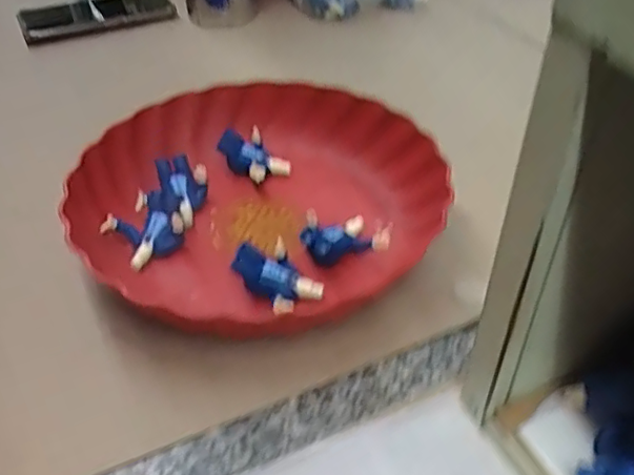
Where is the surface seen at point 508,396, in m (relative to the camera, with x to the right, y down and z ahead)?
(0.096, 0.079, 0.314)

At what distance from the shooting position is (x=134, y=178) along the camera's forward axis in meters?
0.497

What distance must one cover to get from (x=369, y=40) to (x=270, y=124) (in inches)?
12.22

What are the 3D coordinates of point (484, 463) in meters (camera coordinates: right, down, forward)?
(0.083, 0.113, 0.313)

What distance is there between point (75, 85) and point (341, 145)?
436 mm

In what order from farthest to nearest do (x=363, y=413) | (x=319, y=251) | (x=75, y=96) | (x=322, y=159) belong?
(x=75, y=96)
(x=322, y=159)
(x=319, y=251)
(x=363, y=413)

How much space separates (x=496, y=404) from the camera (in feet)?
1.020

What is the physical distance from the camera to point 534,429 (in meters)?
0.310

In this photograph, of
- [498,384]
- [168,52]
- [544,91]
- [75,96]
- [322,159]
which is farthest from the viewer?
[75,96]

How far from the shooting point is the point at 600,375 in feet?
1.006

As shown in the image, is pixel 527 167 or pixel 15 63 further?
pixel 15 63

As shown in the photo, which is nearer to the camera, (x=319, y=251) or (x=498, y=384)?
(x=498, y=384)

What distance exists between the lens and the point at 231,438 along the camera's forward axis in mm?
325

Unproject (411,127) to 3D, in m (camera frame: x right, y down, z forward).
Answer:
(0.067, -0.078, 0.448)

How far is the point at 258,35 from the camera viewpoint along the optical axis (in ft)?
2.330

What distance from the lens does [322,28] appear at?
0.724m

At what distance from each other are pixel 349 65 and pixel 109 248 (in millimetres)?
456

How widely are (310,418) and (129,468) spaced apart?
0.093 m

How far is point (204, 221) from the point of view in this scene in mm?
448

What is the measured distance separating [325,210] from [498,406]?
194 millimetres

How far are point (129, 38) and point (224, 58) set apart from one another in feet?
0.340

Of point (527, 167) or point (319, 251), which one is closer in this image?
point (527, 167)

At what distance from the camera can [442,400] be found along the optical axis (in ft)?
1.091
